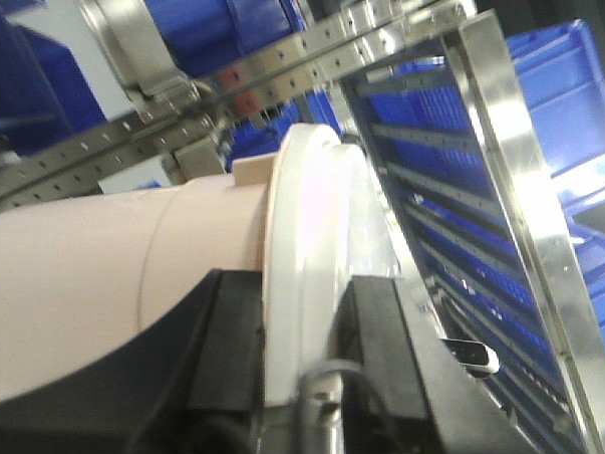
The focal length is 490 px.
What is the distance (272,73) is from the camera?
862 mm

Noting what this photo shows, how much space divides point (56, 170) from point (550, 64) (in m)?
0.95

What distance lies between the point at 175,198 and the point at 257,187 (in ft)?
0.09

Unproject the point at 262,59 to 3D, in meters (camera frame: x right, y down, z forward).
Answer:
(-0.070, -0.291, 0.850)

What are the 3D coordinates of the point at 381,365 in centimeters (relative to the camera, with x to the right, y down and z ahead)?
(1.3, 2.3, 8.4)

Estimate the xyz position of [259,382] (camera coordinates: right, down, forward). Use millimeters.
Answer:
(-8, 27, 89)

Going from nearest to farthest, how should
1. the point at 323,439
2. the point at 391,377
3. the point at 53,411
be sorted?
the point at 53,411, the point at 391,377, the point at 323,439

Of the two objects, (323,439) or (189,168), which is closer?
(323,439)

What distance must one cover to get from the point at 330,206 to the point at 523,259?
0.95 m

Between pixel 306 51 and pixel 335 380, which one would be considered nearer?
pixel 335 380

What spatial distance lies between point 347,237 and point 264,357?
0.120ft

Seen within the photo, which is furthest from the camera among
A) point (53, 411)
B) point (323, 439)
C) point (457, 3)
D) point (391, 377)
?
point (457, 3)

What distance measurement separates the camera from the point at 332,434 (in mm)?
119

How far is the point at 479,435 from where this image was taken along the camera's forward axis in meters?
0.07

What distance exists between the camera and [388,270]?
0.534 ft

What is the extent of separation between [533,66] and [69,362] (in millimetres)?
1028

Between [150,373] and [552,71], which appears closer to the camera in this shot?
[150,373]

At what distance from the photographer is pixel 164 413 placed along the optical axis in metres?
0.07

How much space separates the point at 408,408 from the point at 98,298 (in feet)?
0.32

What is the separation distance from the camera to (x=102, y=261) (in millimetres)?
142

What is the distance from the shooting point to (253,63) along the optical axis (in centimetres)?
85.1

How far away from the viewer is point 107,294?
0.14 meters

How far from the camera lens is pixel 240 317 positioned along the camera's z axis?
9.5 centimetres
